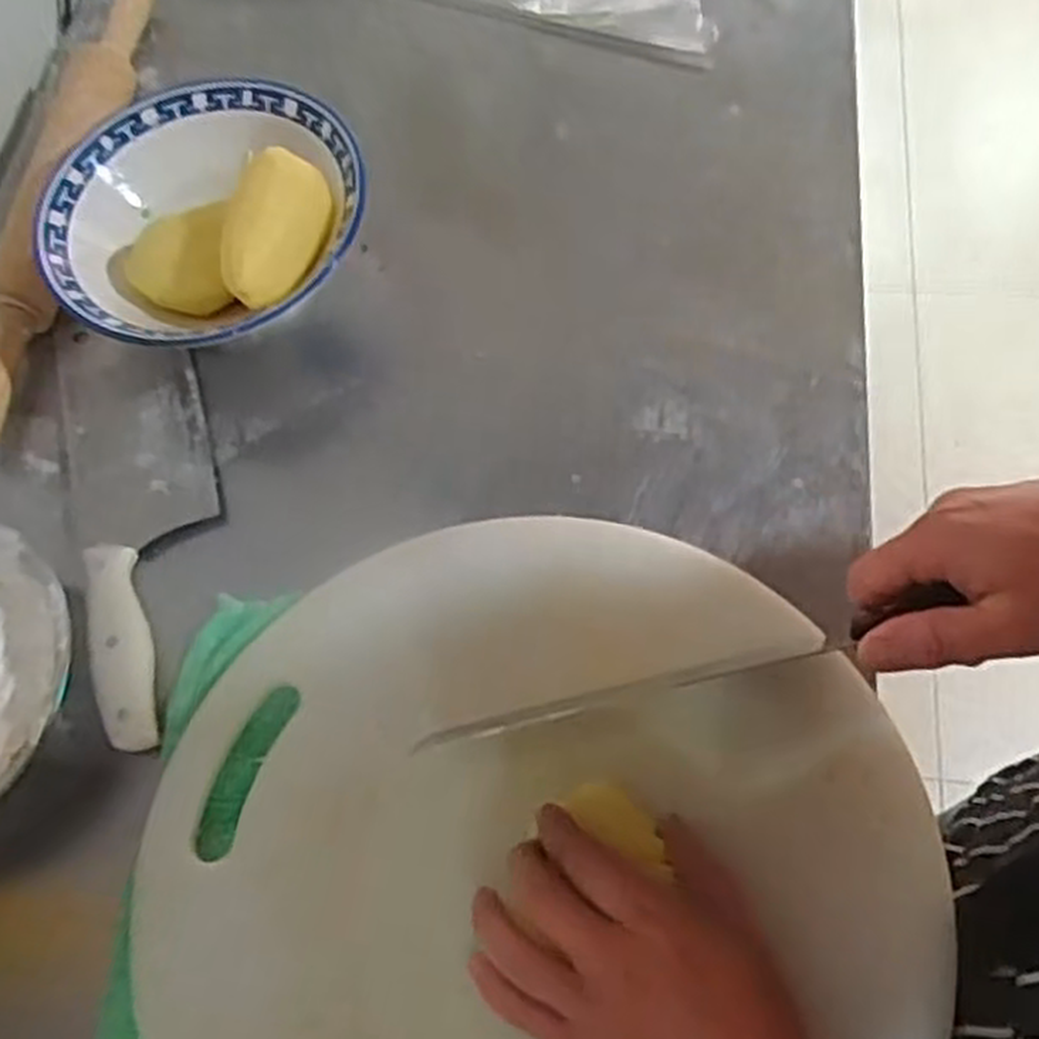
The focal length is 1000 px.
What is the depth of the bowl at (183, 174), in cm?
60.6
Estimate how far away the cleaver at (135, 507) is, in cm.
57.6
